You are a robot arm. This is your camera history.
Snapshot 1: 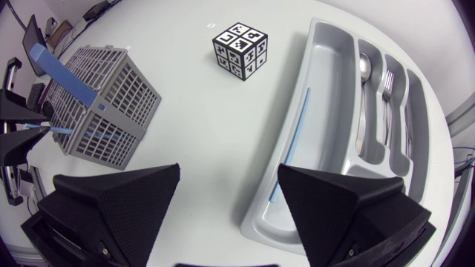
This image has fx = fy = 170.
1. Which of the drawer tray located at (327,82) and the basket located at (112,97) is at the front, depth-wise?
The basket.
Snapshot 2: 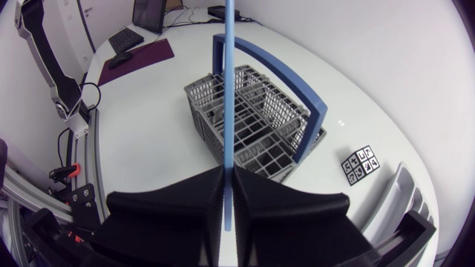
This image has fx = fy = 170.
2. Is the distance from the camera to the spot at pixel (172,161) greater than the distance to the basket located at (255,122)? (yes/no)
Yes.
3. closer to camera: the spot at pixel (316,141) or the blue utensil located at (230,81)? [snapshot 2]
The blue utensil located at (230,81).
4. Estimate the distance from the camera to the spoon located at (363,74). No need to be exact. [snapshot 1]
9 in.
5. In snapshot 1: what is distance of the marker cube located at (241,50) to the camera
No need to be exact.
8 in.
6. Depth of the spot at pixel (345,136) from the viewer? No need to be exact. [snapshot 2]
15 in.
